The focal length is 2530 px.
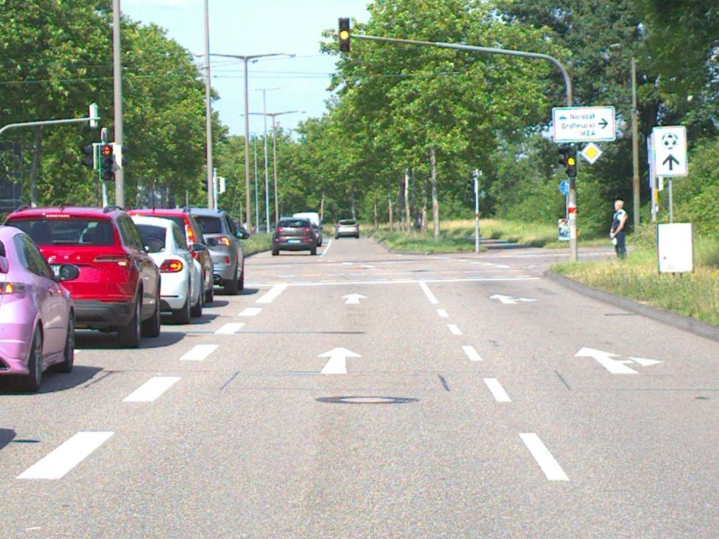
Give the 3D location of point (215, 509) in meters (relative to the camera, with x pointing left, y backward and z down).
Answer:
(0.74, -12.98, 1.22)

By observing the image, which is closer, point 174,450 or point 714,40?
point 174,450

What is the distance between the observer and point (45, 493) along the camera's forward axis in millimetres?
13703

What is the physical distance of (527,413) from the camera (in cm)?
1910

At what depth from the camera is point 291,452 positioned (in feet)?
52.9

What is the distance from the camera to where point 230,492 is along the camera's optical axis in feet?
45.5

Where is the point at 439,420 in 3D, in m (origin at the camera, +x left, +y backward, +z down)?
(-0.59, -18.61, 1.10)

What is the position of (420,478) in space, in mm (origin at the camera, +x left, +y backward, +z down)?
(-349, -14577, 1197)

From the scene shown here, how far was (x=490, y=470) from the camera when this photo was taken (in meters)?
15.1

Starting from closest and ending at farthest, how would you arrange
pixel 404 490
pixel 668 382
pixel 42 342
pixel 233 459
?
pixel 404 490 < pixel 233 459 < pixel 42 342 < pixel 668 382

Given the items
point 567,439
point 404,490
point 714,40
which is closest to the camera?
point 404,490

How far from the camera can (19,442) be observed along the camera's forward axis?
54.3 ft

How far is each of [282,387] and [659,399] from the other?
11.3 feet

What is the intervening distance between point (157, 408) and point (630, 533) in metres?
8.01

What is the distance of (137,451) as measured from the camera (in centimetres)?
1606

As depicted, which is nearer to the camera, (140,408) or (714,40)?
(140,408)

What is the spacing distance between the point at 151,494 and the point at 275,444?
2.85 metres

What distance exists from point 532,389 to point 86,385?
3888mm

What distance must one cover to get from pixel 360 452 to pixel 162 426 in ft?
7.76

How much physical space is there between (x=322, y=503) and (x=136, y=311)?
1498cm

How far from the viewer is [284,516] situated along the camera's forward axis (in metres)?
12.7

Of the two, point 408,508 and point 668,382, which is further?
point 668,382

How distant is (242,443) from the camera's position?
1667 cm
